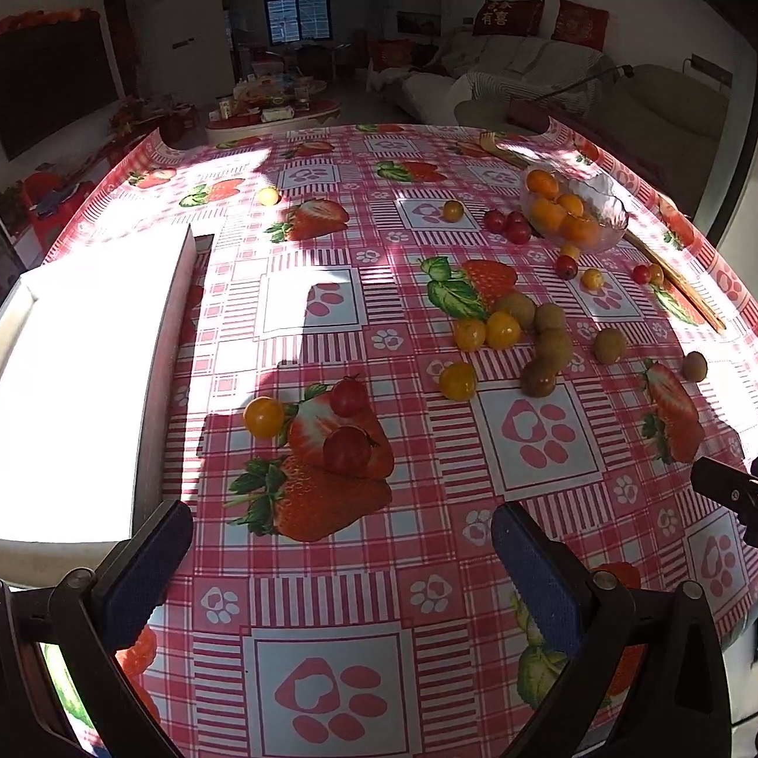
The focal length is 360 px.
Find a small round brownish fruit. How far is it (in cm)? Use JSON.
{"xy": [610, 343], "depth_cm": 18.9}
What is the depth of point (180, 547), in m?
0.096
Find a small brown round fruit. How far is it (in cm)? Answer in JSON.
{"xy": [539, 380], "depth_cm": 18.0}
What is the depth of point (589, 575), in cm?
6.1
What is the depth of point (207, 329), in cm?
23.8
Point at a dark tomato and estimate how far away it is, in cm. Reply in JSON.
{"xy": [347, 448], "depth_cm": 16.4}
